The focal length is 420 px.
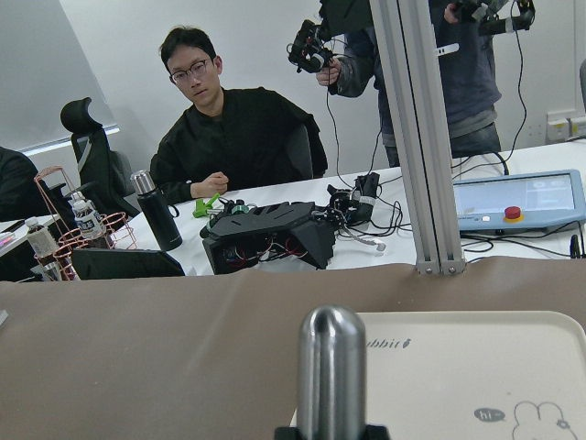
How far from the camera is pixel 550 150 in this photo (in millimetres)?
1157

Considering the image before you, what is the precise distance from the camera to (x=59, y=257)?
3.875 feet

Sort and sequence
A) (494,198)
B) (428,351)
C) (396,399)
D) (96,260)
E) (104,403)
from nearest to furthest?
(396,399), (428,351), (104,403), (494,198), (96,260)

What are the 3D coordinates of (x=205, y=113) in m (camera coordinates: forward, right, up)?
(1.569, -0.328, 0.390)

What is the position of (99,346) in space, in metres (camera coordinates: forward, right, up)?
(0.736, -0.339, -0.222)

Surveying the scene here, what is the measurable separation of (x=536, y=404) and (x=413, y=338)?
155mm

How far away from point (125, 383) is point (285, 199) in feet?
2.816

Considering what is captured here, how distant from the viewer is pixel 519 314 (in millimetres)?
520

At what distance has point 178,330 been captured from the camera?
710mm

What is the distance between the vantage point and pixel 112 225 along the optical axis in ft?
4.874

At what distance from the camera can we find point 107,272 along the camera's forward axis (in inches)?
41.17

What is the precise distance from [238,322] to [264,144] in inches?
41.06

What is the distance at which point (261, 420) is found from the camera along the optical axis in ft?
1.637

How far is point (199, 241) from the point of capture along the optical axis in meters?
1.281

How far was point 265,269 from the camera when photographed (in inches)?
40.06

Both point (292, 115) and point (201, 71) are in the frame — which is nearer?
point (201, 71)

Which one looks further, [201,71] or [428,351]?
[201,71]

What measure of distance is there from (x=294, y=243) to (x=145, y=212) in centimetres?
51.8

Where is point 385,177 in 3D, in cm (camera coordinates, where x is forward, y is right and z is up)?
(130.9, 28.4, 12.8)

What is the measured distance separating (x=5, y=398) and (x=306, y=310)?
0.507 meters

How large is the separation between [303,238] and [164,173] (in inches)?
37.66

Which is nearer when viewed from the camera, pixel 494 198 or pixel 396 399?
pixel 396 399

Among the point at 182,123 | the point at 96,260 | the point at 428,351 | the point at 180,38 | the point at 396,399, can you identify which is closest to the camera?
the point at 396,399
